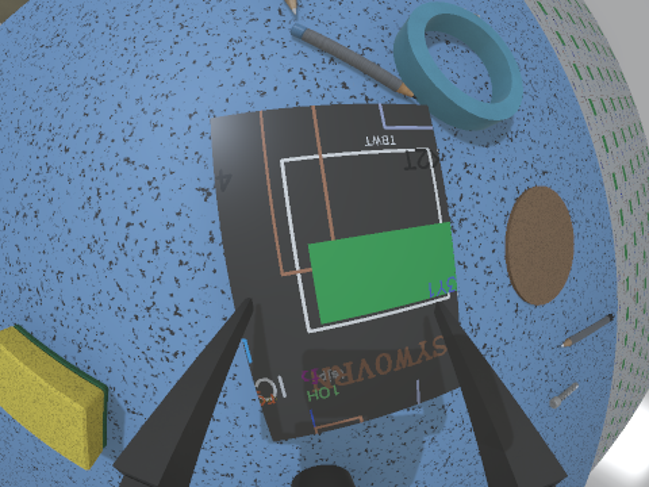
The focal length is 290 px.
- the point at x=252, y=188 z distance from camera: 14 cm
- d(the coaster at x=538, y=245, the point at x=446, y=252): 10 cm
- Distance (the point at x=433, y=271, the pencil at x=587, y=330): 23 cm
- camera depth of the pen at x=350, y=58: 15 cm
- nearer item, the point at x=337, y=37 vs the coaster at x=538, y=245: the point at x=337, y=37
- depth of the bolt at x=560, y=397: 19 cm
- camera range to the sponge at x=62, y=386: 10 cm
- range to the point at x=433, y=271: 16 cm
